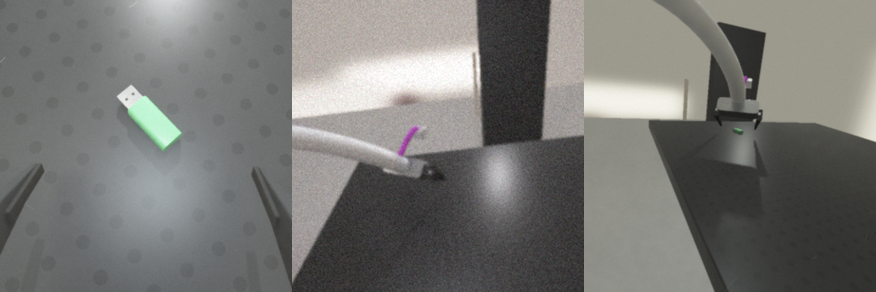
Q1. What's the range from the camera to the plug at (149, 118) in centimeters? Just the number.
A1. 15.0

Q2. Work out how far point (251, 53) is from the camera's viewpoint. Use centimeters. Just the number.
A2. 16.7

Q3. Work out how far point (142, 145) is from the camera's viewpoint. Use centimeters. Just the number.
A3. 15.7

